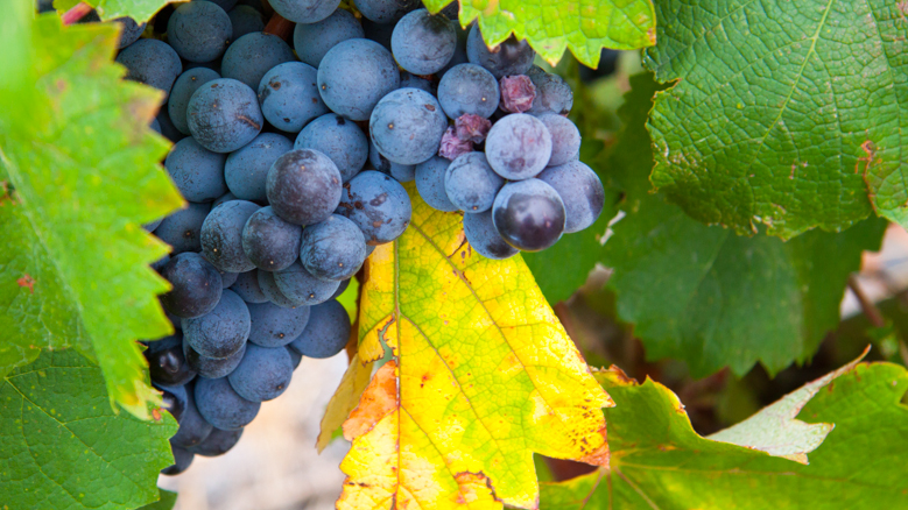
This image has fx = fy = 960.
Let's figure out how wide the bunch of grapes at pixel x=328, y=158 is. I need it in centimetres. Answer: I'd say 8.8 cm.
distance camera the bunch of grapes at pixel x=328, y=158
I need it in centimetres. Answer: Approximately 17.0 cm.
